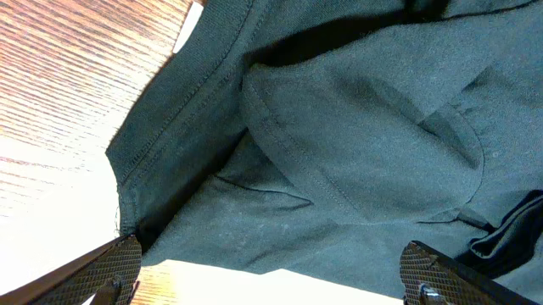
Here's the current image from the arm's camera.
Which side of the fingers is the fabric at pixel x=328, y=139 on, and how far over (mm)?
Right: 31 mm.

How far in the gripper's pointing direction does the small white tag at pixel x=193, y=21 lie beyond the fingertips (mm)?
Roughly 75 mm.

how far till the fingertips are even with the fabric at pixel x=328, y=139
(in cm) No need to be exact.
Roughly 7 cm.

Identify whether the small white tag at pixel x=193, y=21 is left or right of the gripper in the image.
Left.

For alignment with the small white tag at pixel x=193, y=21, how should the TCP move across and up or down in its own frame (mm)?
Left: 38 mm and up: 71 mm.

